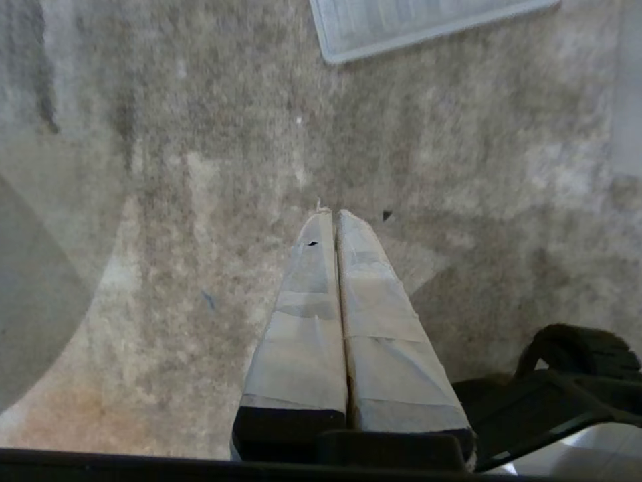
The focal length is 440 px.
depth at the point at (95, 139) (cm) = 50.6
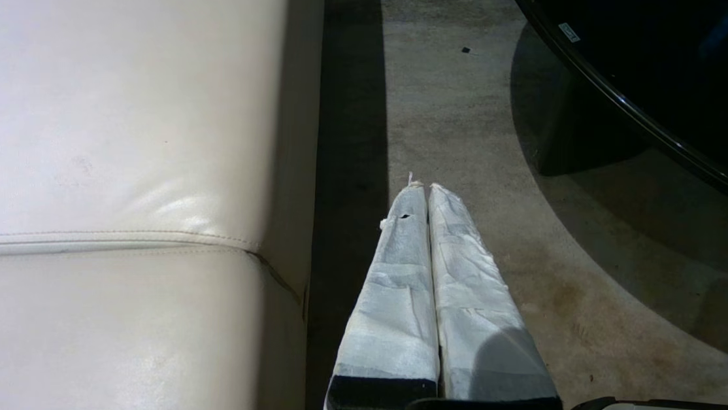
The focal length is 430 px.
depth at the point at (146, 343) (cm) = 30.1
